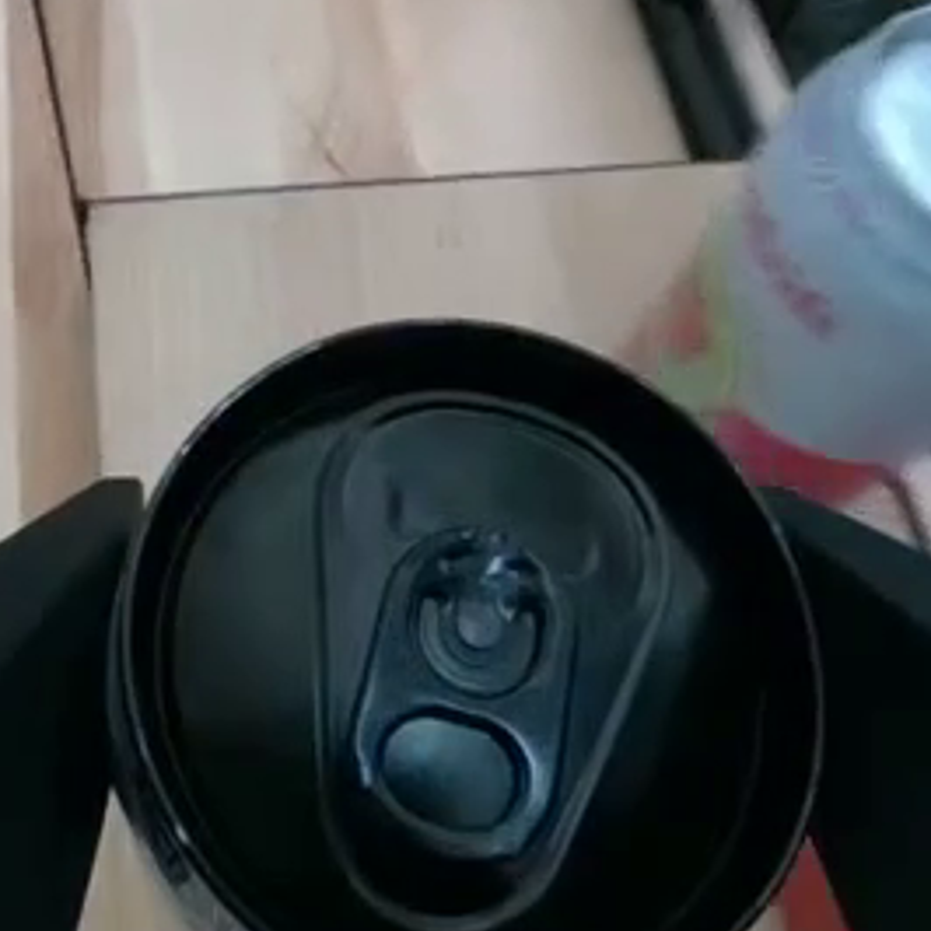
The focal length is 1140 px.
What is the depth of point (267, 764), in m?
0.080
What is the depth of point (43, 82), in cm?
38.2
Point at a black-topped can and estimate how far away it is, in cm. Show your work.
Pixel: (467, 666)
Opposite edges: (113, 638), (813, 644)
Apparent size = sqrt((813 - 113)**2 + (644 - 638)**2) = 700 px
True size ~ 5.4 cm
Depth = focal length * true size / apparent size = 1140 * 5.4 / 700 = 8.8 cm
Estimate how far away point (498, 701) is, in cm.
8.1
